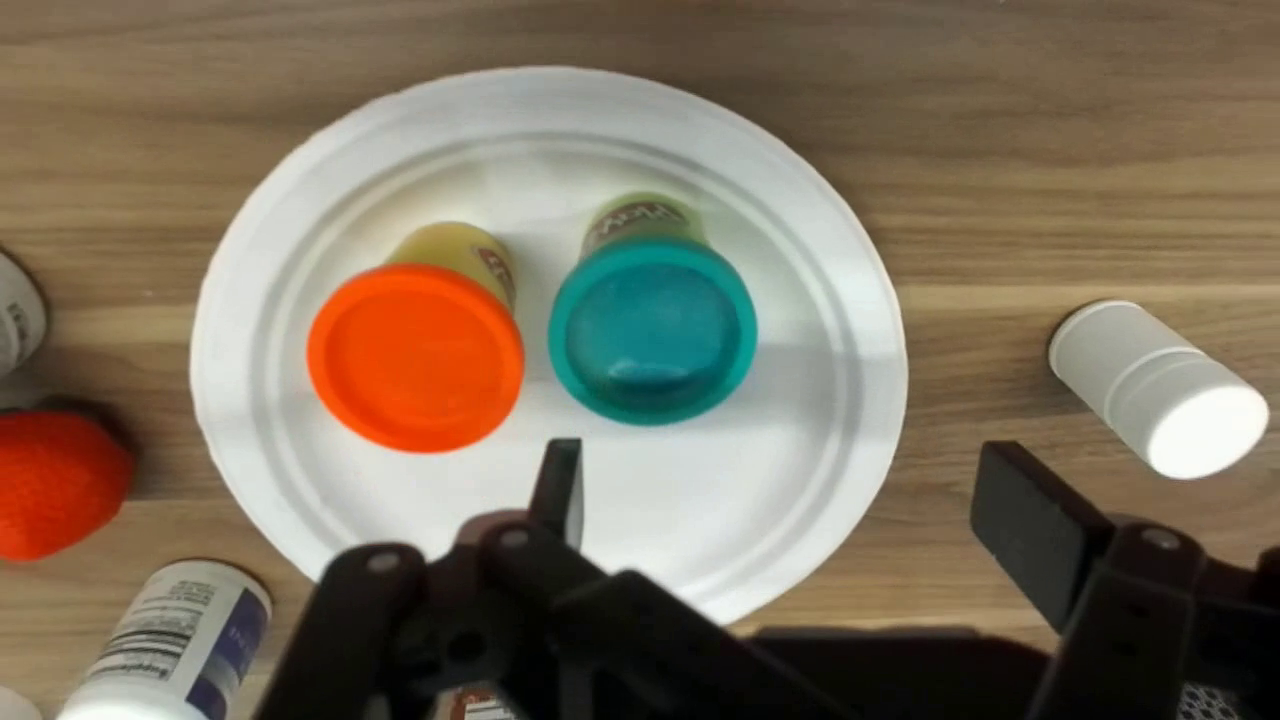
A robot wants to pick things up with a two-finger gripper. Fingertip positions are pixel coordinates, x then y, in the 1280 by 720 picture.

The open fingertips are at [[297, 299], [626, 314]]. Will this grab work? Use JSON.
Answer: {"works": false, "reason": "blocked"}

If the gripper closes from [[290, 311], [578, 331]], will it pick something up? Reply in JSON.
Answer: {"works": false, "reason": "blocked"}

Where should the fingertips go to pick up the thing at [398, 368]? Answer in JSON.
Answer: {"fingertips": [[386, 170], [519, 413]]}

